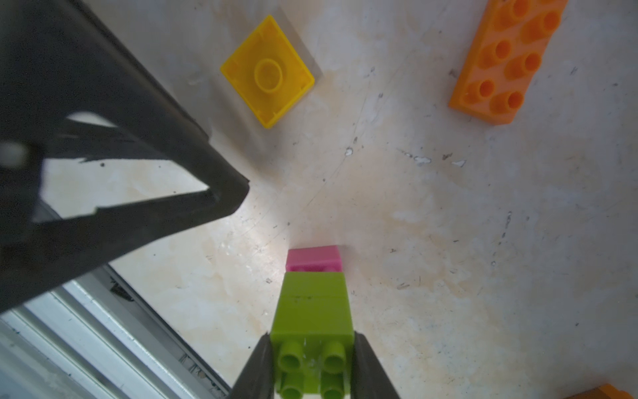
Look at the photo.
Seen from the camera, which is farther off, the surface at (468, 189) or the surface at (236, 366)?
That would be the surface at (236, 366).
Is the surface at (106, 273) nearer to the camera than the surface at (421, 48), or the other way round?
The surface at (421, 48), it seems.
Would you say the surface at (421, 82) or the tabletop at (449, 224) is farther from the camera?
The tabletop at (449, 224) sits farther back.
